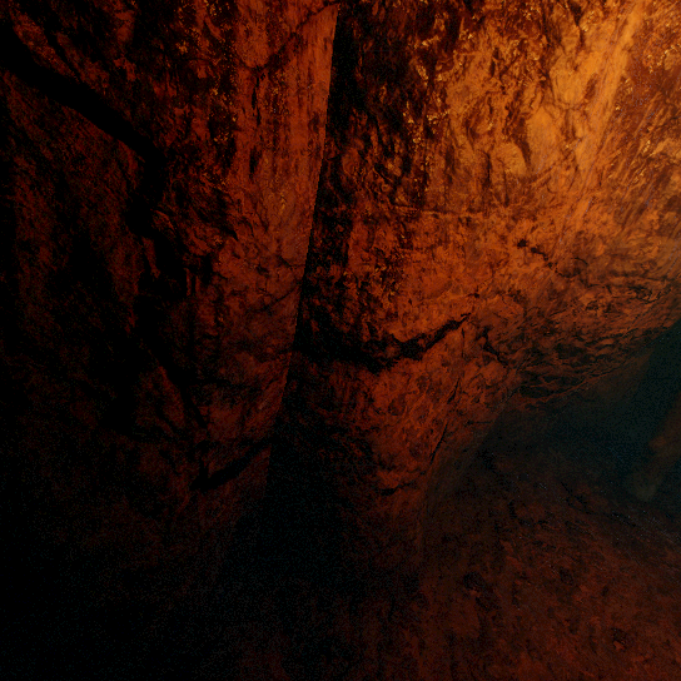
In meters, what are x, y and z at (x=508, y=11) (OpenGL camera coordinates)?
(0.88, 1.72, -2.08)

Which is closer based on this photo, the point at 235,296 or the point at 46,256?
the point at 46,256

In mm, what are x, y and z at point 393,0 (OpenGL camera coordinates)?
(266, 1699, -1987)

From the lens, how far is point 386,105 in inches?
81.9

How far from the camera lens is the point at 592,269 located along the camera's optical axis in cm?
362

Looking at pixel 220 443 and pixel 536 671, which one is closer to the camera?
pixel 220 443

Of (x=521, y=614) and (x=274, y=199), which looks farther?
(x=521, y=614)

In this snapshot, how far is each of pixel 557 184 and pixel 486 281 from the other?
81cm

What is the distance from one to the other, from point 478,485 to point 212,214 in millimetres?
3983

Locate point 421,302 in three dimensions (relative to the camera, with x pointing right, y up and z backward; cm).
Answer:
(51, 24, -253)

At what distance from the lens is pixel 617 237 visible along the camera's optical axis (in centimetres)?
350

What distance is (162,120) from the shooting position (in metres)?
1.51

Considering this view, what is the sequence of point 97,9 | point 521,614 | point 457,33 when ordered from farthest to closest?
point 521,614 → point 457,33 → point 97,9

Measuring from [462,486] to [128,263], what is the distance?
12.8 ft

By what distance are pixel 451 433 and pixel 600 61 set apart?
2.88 meters

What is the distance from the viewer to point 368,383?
256cm

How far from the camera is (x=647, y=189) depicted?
10.9 ft

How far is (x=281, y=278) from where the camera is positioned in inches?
83.2

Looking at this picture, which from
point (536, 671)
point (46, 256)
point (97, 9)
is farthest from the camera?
point (536, 671)

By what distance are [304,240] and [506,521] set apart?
3.42 metres

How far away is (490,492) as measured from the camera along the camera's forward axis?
4.27 meters

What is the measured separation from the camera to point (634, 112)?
285cm

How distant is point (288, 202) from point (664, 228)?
347 cm
